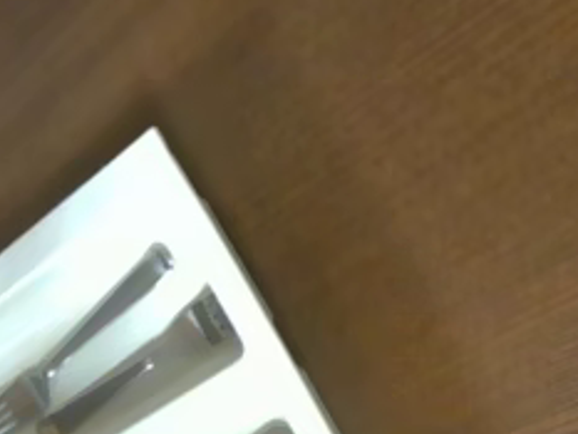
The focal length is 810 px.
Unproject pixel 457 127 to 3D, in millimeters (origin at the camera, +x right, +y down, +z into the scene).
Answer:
(79, -42, 367)

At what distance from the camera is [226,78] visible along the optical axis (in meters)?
0.42

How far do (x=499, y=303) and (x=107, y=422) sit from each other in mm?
230

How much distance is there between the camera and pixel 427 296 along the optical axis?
1.259ft

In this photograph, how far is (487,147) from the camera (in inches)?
14.23

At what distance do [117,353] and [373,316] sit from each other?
0.16 m

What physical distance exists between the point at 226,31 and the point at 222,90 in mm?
31

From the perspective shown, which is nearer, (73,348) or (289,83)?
(289,83)

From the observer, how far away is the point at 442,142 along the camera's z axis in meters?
0.37

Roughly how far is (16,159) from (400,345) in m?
0.26

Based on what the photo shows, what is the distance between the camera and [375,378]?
1.318 ft

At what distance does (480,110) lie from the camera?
361 millimetres

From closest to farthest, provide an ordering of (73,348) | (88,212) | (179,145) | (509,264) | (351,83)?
(509,264) < (351,83) < (88,212) < (179,145) < (73,348)

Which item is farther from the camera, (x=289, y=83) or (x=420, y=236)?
(x=289, y=83)

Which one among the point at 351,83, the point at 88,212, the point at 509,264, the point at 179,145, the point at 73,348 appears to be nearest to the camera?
the point at 509,264

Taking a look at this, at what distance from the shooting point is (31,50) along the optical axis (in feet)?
1.59

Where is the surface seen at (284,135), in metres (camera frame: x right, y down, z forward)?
(-0.001, -0.042, 0.411)

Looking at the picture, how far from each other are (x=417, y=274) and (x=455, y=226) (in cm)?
3.0

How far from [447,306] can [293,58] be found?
0.14 m

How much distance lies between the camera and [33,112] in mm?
490

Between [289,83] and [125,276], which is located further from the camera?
[125,276]

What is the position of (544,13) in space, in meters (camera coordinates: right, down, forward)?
(0.113, -0.090, 0.342)

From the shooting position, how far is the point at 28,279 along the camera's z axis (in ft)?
1.45
